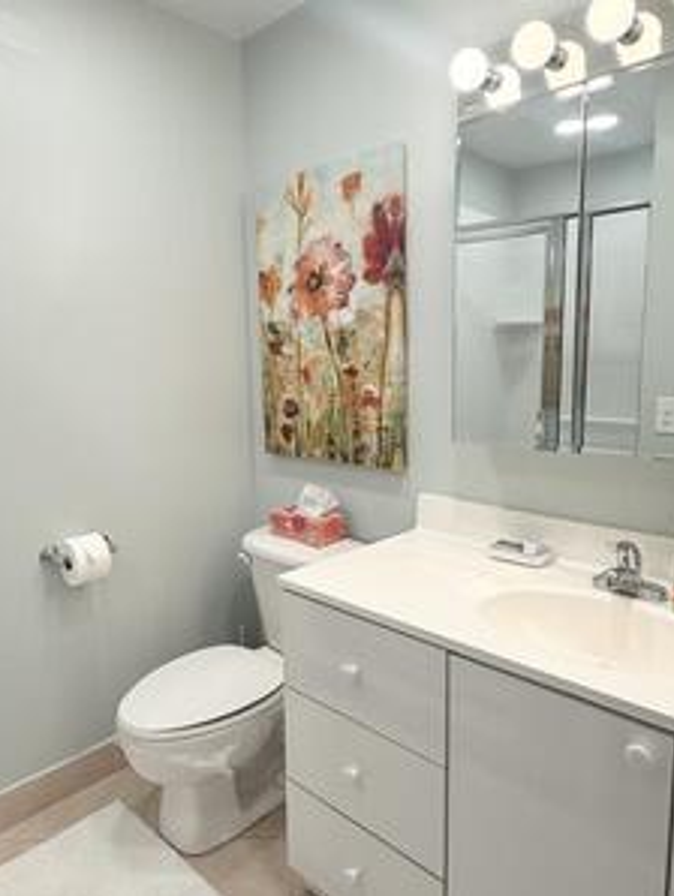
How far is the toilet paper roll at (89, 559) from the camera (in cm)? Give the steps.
Edges: (86, 533), (86, 585)
Real span ≈ 15.1 cm
Span in the image = 585 - 533 = 52 px
Focal length ≈ 650 px
Distance = focal length · real span / span in the image = 650 · 15.1 / 52 = 188.8 cm
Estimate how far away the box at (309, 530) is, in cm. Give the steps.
Edges: (270, 527), (349, 529)
Real span ≈ 25.3 cm
Span in the image = √((349 - 270)² + (529 - 527)²) = 79 px
Distance = focal length · real span / span in the image = 650 · 25.3 / 79 = 208.2 cm
